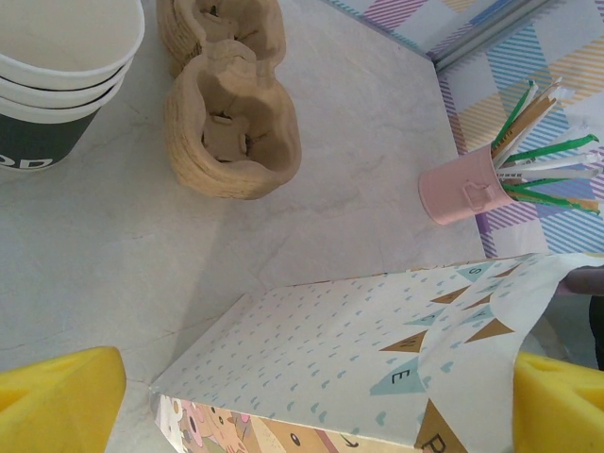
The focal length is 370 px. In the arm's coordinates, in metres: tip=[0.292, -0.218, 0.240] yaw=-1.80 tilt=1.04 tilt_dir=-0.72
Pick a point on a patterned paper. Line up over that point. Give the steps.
Patterned paper: at (399, 359)
Going straight down, the gripper lands at: (94, 382)
Offset right in the image ≈ 0.036 m
Offset up in the image ≈ 0.003 m
Image right, in the arm's axes = (cos(yaw), sin(yaw)) = (cos(-1.80), sin(-1.80)) = (-0.227, -0.974)
Image up, in the arm's axes = (-sin(yaw), cos(yaw)) = (0.974, -0.227)
Move = offset right · image right + offset up · image up = 0.036 · (-0.227, -0.974) + 0.003 · (0.974, -0.227) = (-0.005, -0.036) m
New position = tip + move = (0.292, -0.218) + (-0.005, -0.036) = (0.287, -0.254) m
Length of the move = √((-0.005)² + (-0.036)²) = 0.036 m
Already lined up (within 0.02 m)? 0.036 ≥ 0.02, so no
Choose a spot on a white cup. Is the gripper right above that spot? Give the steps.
White cup: at (59, 44)
Going straight down, the gripper lands at: (94, 382)
Offset right in the image ≈ -0.071 m
Offset up in the image ≈ 0.135 m
Image right, in the arm's axes = (cos(yaw), sin(yaw)) = (cos(-1.80), sin(-1.80)) = (-0.227, -0.974)
Image up, in the arm's axes = (-sin(yaw), cos(yaw)) = (0.974, -0.227)
Move = offset right · image right + offset up · image up = -0.071 · (-0.227, -0.974) + 0.135 · (0.974, -0.227) = (0.148, 0.039) m
New position = tip + move = (0.292, -0.218) + (0.148, 0.039) = (0.440, -0.179) m
Length of the move = √(0.148² + 0.039²) = 0.153 m
Lined up (within 0.02 m)? 0.153 ≥ 0.02, so no
